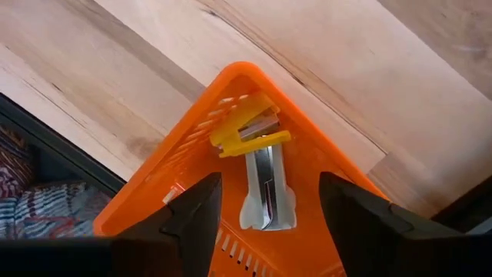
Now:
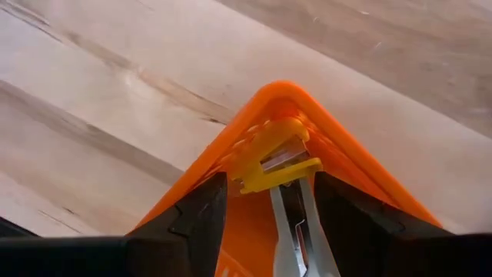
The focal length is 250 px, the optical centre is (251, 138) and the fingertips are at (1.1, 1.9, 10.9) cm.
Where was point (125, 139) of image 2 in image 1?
[122, 20]
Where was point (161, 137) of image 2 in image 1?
[157, 21]
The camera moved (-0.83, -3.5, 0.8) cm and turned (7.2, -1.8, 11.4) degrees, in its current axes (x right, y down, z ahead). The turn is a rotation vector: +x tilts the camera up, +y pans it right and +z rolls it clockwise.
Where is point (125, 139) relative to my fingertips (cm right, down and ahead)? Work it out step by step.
Same point in image 1: (122, 20)
Lens distortion: small
Without the rotation = (122, 20) rotated by (-7.2, 1.8, -11.4) degrees = (120, 83)
Parallax in y = 83 - 139 = -56 px
Pixels from centre = 83 - 138 = -55 px
Depth = (focal length * move down - pixels from centre * move ahead) / parallax = (250 * (-3.5) - (-55) * 0.8) / (-56) = (-875 - (-44)) / (-56) = -831 / (-56) = 14.8 cm
Right of the camera = (x - centre x) * depth / focal length = (125 - 251) * 14.8 / 250 = -7.5 cm
Down from the camera = (y - centre y) * depth / focal length = (139 - 138) * 14.8 / 250 = 0.1 cm
Offset = (right, down, depth) - fingertips = (-7.5, 0.1, 14.8) - (1.1, 1.9, 10.9) = (-8.6, -1.8, 3.9) cm
Would the fingertips close on that exact spot? no
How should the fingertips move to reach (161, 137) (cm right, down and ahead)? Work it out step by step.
Same point in image 1: (157, 21)
Lens distortion: small
Without the rotation = (157, 21) rotated by (-7.2, 1.8, -11.4) degrees = (153, 77)
Parallax in y = 77 - 137 = -60 px
Pixels from centre = 77 - 138 = -61 px
Depth = (focal length * move down - pixels from centre * move ahead) / parallax = (250 * (-3.5) - (-61) * 0.8) / (-60) = (-875 - (-48.8)) / (-60) = -826.2 / (-60) = 13.8 cm
Right of the camera = (x - centre x) * depth / focal length = (161 - 251) * 13.8 / 250 = -5.0 cm
Down from the camera = (y - centre y) * depth / focal length = (137 - 138) * 13.8 / 250 = -0.1 cm
Offset = (right, down, depth) - fingertips = (-5.0, -0.1, 13.8) - (1.1, 1.9, 10.9) = (-6.1, -2.0, 2.9) cm
Would the fingertips close on that exact spot? no
